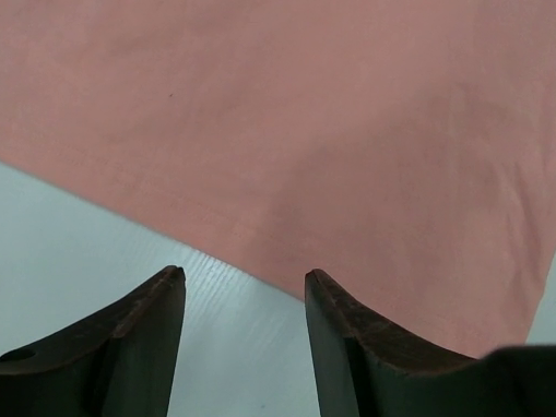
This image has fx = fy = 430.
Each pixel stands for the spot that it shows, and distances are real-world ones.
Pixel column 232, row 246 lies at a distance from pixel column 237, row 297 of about 2.9 centimeters.
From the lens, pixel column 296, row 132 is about 23.3 centimeters away.
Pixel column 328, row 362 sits 9.7 centimeters from the camera.
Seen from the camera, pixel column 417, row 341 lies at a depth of 8.3 centimeters.
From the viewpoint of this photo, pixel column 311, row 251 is 23.4 centimeters away.
